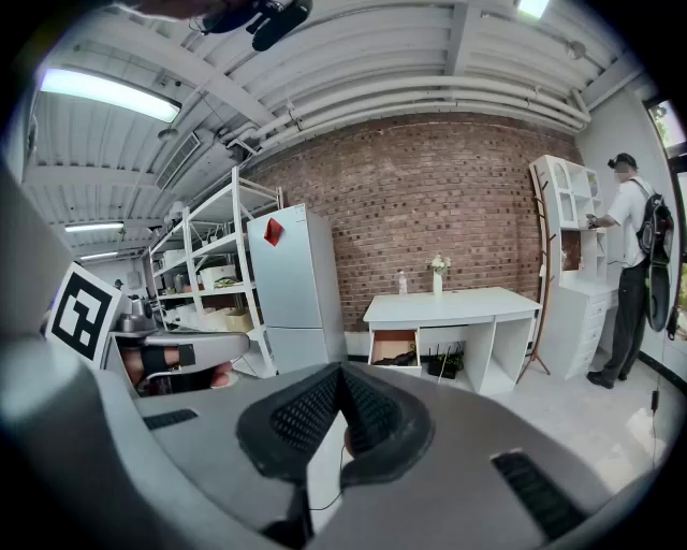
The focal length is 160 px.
Q1. How far does the camera sit from the spot at pixel (425, 314) in mm? No need to be exact. Answer in a sentence.
A1. From where the picture was taken, the spot at pixel (425, 314) is about 928 mm away.

Q2. How far from the spot at pixel (254, 239) is the spot at pixel (396, 357) in mm? No need to be exact. Answer in a sentence.
A2. The actual distance between the spot at pixel (396, 357) and the spot at pixel (254, 239) is close to 1244 mm.

Q3. distance from camera to the spot at pixel (336, 337) in mm? No need to be exact. Answer in a sentence.
A3. As far as I can tell, the spot at pixel (336, 337) is 1346 mm from the camera.

Q4. The spot at pixel (219, 188) and the spot at pixel (421, 153): which of them is farther from the lens? Answer in a sentence.
A4. When the spot at pixel (219, 188) and the spot at pixel (421, 153) are compared by camera distance, the farther is the spot at pixel (219, 188).

